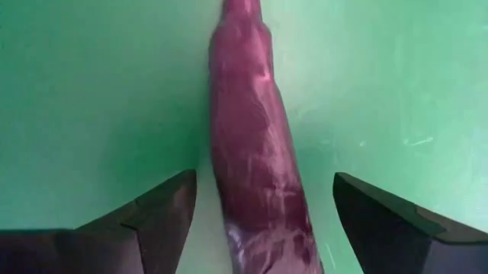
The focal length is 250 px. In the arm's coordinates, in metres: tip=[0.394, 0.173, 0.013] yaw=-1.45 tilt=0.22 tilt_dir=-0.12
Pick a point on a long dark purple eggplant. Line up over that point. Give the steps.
Long dark purple eggplant: at (255, 152)
Spot straight below the gripper: (269, 179)
Gap right in the image ≈ -0.007 m
Gap up in the image ≈ 0.015 m
Image right, in the arm's axes = (cos(yaw), sin(yaw)) = (cos(-1.45), sin(-1.45)) = (0.121, -0.993)
Image up, in the arm's axes = (-sin(yaw), cos(yaw)) = (0.993, 0.121)
Move = gap right × image right + gap up × image up = -0.007 × (0.121, -0.993) + 0.015 × (0.993, 0.121) = (0.014, 0.009) m
New position = tip + move = (0.394, 0.173) + (0.014, 0.009) = (0.408, 0.182) m
Distance to move = √(0.014² + 0.009²) = 0.017 m
Already lined up (within 0.02 m)? 0.017 < 0.02, so yes
